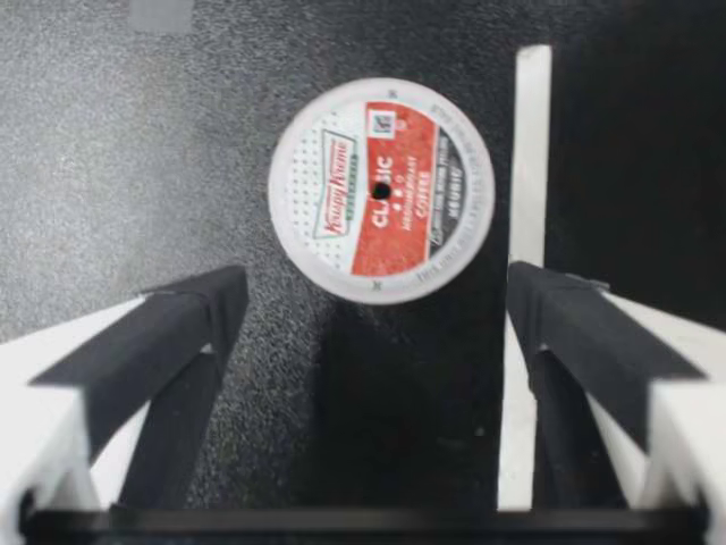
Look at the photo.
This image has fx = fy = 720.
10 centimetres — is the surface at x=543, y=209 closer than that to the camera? no
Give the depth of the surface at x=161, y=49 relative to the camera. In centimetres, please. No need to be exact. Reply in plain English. The surface at x=161, y=49 sits 20 centimetres from the camera.
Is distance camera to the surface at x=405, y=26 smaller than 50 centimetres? yes
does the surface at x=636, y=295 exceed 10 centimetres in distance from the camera yes
